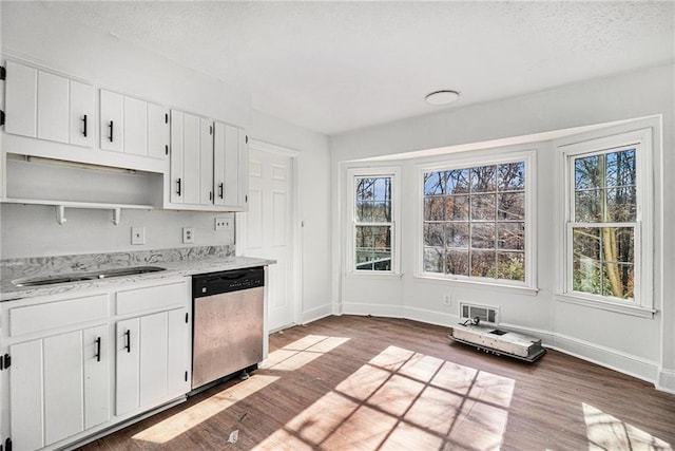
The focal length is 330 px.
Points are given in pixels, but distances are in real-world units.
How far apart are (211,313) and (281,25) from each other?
6.78 feet

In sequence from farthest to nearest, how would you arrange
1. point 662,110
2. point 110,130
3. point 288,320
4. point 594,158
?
point 288,320 > point 594,158 > point 662,110 > point 110,130

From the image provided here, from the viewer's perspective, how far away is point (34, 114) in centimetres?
191

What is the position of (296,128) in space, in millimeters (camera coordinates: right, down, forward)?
(-519, -1239, 4203)

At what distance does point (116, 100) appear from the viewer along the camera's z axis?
7.39 ft

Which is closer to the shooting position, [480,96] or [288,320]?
[480,96]

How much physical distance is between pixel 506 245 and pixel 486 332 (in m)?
1.01

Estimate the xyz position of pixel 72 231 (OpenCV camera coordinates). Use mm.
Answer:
(-1826, 44, 2266)

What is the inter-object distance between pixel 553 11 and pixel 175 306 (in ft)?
10.0

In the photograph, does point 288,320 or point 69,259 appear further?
point 288,320

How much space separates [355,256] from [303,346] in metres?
1.64

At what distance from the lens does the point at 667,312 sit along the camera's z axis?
258 cm

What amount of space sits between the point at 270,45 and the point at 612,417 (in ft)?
11.3

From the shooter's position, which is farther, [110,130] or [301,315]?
[301,315]

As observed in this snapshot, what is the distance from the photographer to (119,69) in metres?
2.29

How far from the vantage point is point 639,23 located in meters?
2.09

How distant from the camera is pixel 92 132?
7.02 feet

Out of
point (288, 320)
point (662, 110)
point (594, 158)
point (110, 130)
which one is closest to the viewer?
point (110, 130)

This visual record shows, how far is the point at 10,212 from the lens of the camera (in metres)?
2.03

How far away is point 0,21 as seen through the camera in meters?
1.84

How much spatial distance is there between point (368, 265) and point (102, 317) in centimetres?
329

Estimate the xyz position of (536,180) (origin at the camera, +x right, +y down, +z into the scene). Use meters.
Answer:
(2.14, -0.49, 3.55)

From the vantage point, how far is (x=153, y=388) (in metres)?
2.18
